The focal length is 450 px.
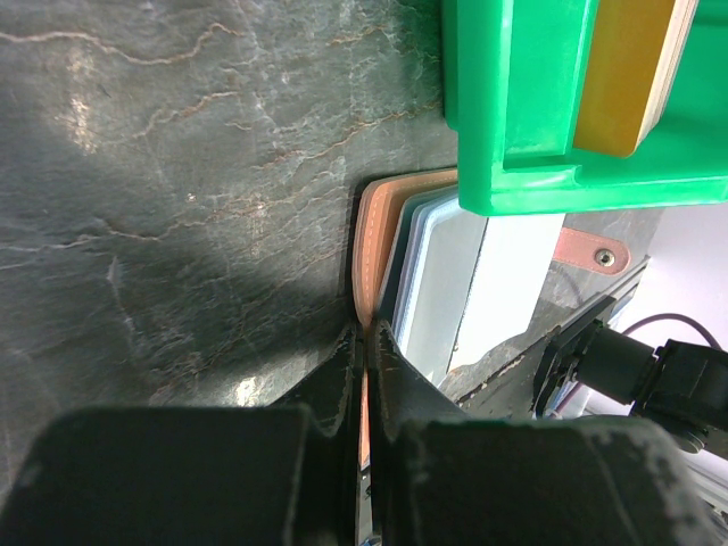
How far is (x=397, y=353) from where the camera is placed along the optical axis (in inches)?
4.44

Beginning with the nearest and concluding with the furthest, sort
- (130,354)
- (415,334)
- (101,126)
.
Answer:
(101,126)
(130,354)
(415,334)

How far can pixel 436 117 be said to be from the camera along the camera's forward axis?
0.460 ft

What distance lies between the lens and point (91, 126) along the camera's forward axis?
0.238 ft

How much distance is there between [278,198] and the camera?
0.351 feet

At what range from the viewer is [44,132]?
2.69 inches

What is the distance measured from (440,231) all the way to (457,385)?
13.9cm

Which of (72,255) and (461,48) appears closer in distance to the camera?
(72,255)

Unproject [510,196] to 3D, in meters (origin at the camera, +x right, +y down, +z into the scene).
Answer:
(0.037, -0.021, 0.117)

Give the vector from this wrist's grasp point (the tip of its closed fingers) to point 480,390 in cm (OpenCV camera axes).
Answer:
(7.4, 5.7, 14.3)

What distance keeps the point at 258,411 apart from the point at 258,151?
75mm

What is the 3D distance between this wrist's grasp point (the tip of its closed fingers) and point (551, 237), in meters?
0.137

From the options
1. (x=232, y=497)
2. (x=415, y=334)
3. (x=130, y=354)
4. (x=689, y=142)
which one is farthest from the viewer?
(x=415, y=334)

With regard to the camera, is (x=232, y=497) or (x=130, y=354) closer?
(x=232, y=497)

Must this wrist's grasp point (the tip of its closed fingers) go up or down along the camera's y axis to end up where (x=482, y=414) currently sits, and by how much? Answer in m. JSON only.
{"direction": "down", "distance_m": 0.080}

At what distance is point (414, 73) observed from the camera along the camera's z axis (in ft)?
0.410

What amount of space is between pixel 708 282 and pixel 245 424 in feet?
2.534

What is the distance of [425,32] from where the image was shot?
12.2cm

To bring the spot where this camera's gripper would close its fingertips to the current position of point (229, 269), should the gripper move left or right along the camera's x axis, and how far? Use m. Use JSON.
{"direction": "left", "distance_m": 0.031}

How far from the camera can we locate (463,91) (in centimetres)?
10.5

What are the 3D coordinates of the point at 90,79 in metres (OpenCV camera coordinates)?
(-0.044, -0.031, 0.070)

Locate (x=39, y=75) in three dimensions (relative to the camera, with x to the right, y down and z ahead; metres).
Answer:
(-0.049, -0.029, 0.065)

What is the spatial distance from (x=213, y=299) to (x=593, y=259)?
0.227 meters

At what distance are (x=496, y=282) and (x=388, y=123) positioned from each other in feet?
0.351

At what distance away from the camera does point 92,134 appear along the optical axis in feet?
0.240

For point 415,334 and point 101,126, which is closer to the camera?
point 101,126
